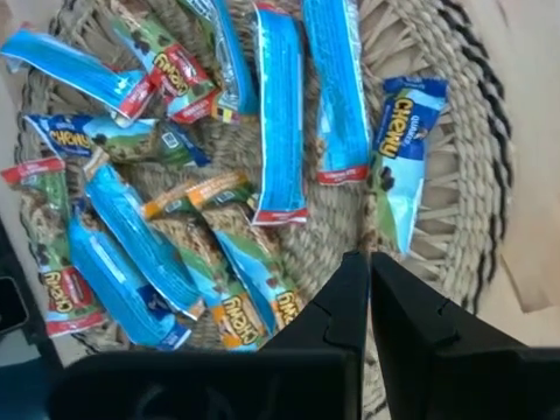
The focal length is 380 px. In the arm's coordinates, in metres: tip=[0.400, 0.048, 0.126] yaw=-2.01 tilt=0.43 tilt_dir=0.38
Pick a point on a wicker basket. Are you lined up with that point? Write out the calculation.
Wicker basket: at (419, 39)
Where the gripper would land: (422, 223)
Offset right in the picture ≈ -0.003 m
Offset up in the picture ≈ 0.109 m
Picture right, in the arm's axes = (cos(yaw), sin(yaw)) = (cos(-2.01), sin(-2.01)) = (-0.425, -0.905)
Picture up, in the arm's axes = (-sin(yaw), cos(yaw)) = (0.905, -0.425)
Move = offset right × picture right + offset up × picture up = -0.003 × (-0.425, -0.905) + 0.109 × (0.905, -0.425) = (0.100, -0.044) m
New position = tip + move = (0.400, 0.048) + (0.100, -0.044) = (0.500, 0.004) m
Distance to move = √(0.100² + (-0.044)²) = 0.109 m
Lined up (within 0.02 m)? 0.109 ≥ 0.02, so no
